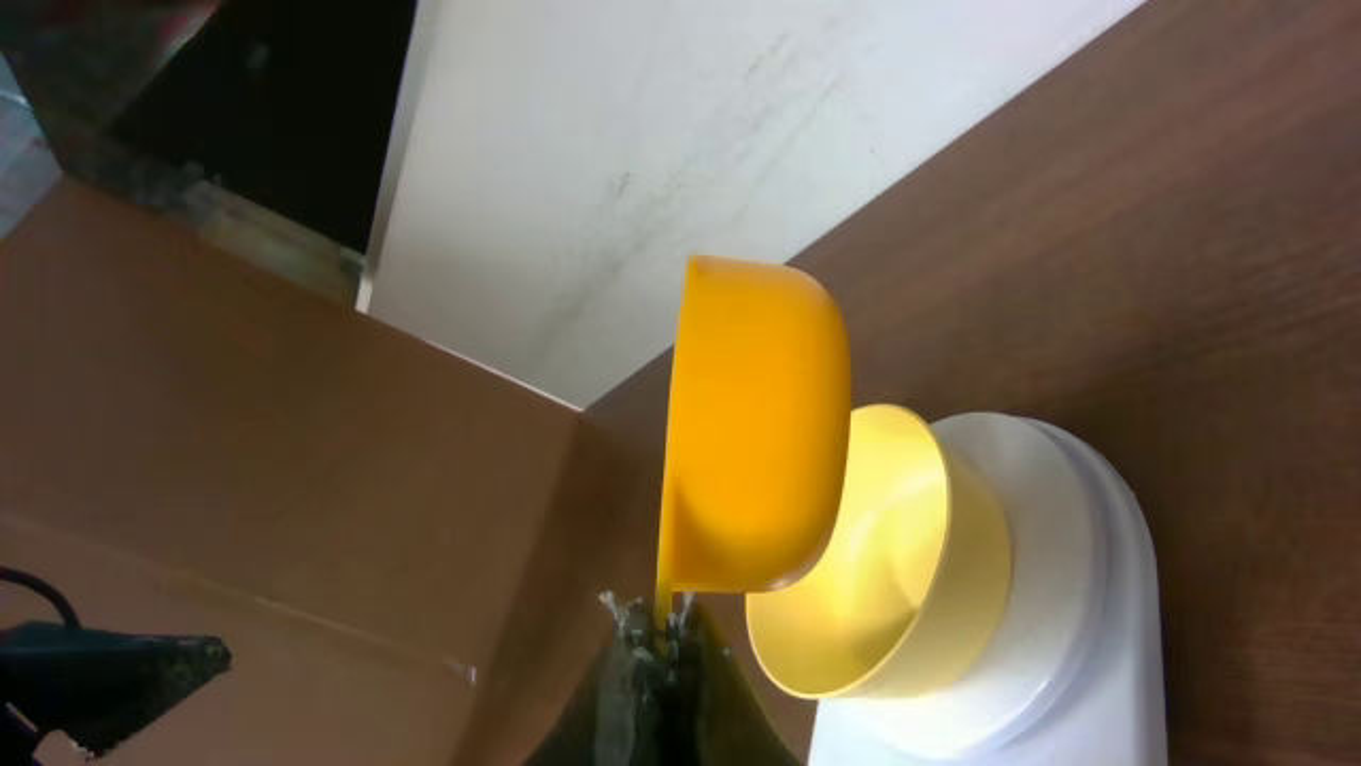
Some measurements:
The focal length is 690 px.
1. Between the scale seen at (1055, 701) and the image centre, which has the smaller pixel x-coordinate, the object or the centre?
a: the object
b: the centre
b
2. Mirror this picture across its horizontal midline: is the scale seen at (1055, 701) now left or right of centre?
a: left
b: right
b
